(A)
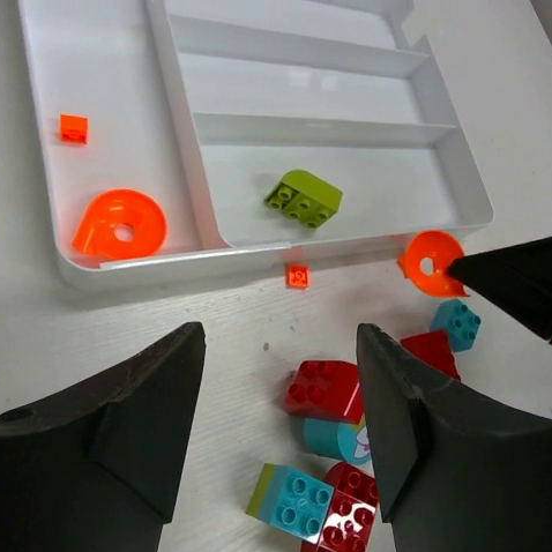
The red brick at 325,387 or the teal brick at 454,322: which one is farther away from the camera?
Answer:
The teal brick.
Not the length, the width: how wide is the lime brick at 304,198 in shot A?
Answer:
46 mm.
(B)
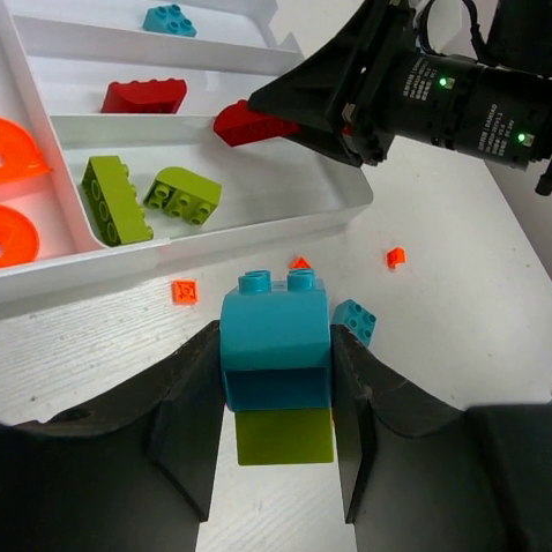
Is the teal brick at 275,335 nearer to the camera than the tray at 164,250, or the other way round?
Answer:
The teal brick.
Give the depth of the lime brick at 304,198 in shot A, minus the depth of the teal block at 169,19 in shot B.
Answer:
-72 mm.
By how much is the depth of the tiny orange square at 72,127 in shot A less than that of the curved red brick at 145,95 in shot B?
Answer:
56 mm.
